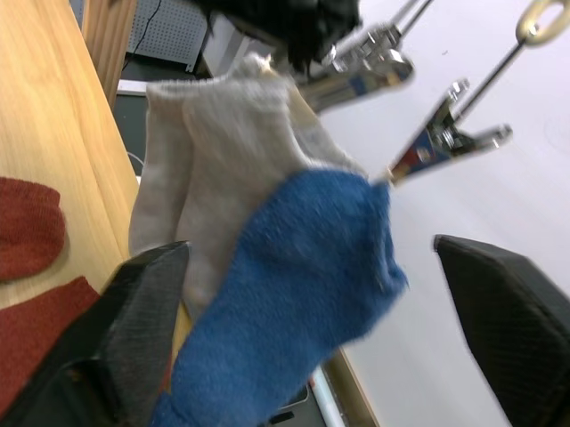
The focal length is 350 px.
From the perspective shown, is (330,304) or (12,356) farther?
(12,356)

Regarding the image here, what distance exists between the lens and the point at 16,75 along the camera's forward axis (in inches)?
11.68

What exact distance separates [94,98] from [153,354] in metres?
0.328

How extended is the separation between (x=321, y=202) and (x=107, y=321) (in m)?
0.071

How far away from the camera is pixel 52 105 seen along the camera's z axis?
0.974 feet

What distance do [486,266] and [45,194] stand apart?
0.838ft

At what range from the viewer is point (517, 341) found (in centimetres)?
6.8

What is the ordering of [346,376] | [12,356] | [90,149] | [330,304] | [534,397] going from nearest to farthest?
[534,397]
[330,304]
[12,356]
[90,149]
[346,376]

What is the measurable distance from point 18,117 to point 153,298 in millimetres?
285

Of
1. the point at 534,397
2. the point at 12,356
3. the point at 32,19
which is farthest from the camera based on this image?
the point at 32,19

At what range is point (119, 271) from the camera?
7.9cm

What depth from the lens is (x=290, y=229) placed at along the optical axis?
118 mm

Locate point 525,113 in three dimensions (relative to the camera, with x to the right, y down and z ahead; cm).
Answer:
(41.4, -17.6, 60.0)

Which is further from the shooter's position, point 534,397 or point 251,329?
point 251,329

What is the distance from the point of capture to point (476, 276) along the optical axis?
8.3 centimetres

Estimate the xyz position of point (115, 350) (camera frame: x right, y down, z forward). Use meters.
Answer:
(-0.030, 0.024, 0.061)

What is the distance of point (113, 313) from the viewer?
0.065m

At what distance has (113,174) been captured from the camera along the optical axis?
287 millimetres

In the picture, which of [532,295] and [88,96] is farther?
[88,96]

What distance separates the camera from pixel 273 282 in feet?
0.422

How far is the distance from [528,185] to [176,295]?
0.685m

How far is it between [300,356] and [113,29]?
0.401 m

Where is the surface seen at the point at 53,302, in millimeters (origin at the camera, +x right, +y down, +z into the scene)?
(-138, 52, 204)
